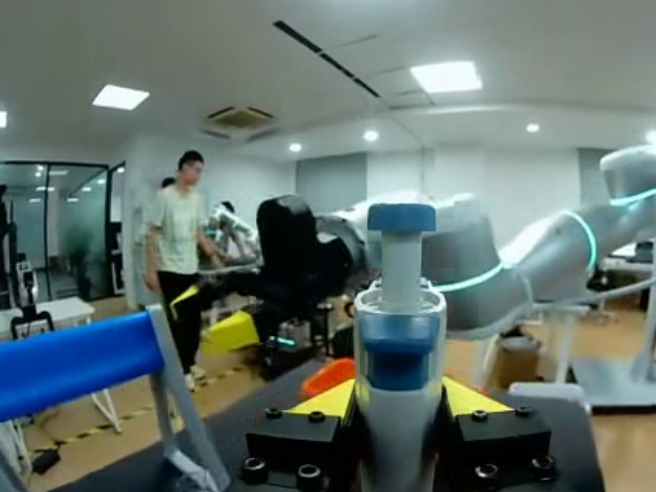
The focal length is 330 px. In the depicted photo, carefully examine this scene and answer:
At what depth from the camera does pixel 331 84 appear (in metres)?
3.160

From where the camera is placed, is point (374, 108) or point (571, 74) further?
point (374, 108)

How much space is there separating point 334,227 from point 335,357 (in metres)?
1.533

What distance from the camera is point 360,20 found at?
6.478ft

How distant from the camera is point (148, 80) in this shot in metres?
2.651

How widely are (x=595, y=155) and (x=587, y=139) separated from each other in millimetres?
518

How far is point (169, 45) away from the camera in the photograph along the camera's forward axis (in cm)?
209.8

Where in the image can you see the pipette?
(399, 338)

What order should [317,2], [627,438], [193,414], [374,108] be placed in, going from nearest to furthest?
[193,414] → [627,438] → [317,2] → [374,108]

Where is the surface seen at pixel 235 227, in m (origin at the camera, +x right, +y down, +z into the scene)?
(-0.841, -0.168, 2.883)

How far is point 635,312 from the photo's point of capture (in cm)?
307.1

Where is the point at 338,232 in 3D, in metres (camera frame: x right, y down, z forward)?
(0.012, -0.015, 0.365)

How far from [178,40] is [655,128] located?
5.238m

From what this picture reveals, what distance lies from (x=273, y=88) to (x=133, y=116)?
2005 mm

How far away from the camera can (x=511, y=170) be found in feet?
14.555

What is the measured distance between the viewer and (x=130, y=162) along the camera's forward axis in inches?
161.72

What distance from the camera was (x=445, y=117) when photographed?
3691 mm

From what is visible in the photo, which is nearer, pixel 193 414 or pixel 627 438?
pixel 193 414
